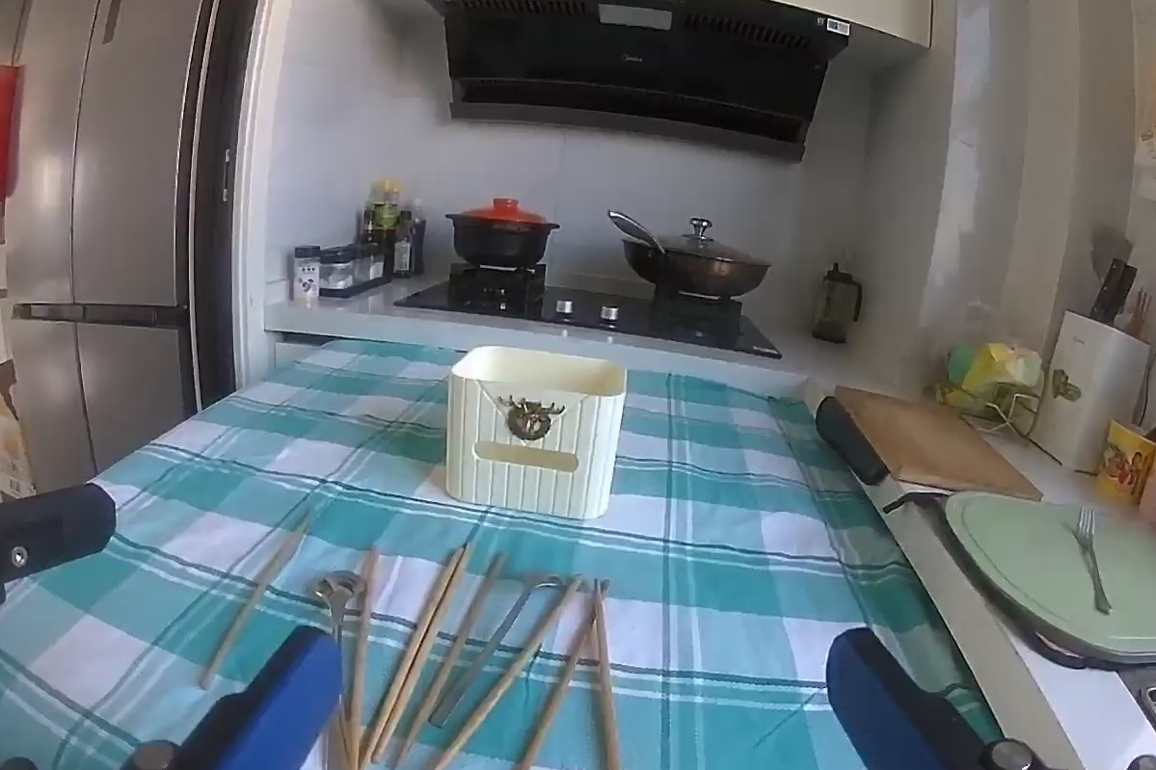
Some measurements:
[INFO] camera-to-pale green board distance: 44 centimetres
[INFO] true width of the cream ribbed utensil box: 16 centimetres
